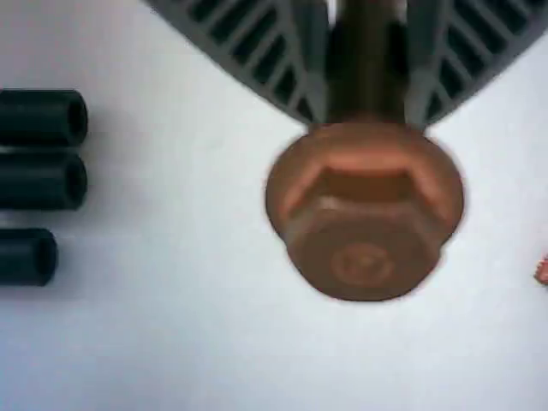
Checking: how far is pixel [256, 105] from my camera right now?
About 25.2 cm
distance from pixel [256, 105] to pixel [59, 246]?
About 16.1 cm
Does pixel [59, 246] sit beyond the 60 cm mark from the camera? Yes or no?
No
